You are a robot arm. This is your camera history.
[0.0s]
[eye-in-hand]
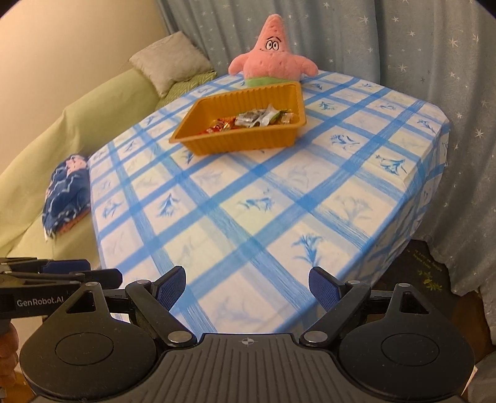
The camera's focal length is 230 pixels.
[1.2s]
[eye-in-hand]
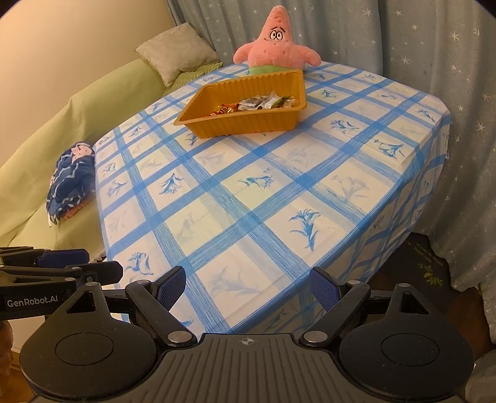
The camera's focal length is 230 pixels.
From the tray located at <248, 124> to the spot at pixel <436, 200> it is 88.3cm.
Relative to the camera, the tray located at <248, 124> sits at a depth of 44.1cm.
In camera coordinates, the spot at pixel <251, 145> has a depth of 44.3cm.
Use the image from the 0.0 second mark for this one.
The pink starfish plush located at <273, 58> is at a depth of 51.4cm.
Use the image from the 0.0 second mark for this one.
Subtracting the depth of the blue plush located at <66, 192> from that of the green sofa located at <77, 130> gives 21.7cm.
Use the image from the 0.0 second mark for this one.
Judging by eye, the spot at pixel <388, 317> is 6.0cm from the camera.
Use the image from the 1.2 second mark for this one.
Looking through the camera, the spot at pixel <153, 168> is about 47.5cm away.
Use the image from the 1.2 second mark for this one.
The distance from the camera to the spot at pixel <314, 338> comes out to 5.6cm.
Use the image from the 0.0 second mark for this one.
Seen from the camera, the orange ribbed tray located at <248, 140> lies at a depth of 43.6cm.
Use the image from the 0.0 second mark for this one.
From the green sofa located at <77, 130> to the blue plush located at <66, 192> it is 51.6cm.
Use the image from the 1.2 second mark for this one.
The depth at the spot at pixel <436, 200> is 75.6cm.
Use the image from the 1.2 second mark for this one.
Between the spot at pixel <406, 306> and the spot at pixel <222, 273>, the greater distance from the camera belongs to the spot at pixel <222, 273>.
